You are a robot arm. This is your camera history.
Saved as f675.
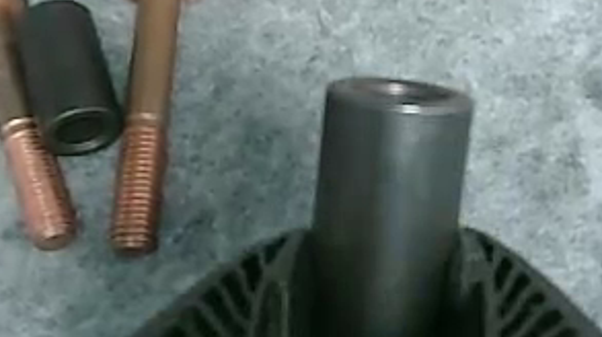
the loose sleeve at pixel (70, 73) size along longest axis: 38 mm.
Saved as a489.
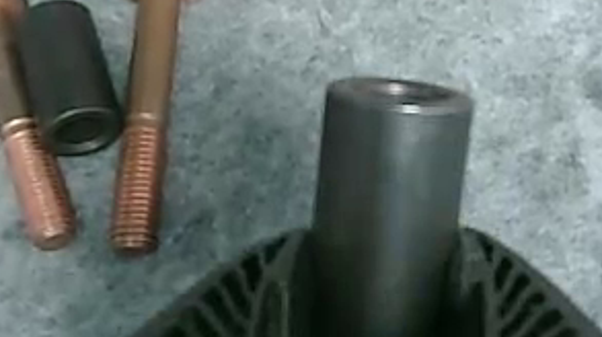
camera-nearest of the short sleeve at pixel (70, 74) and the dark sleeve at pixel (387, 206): The dark sleeve.
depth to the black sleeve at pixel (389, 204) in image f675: 117 mm.
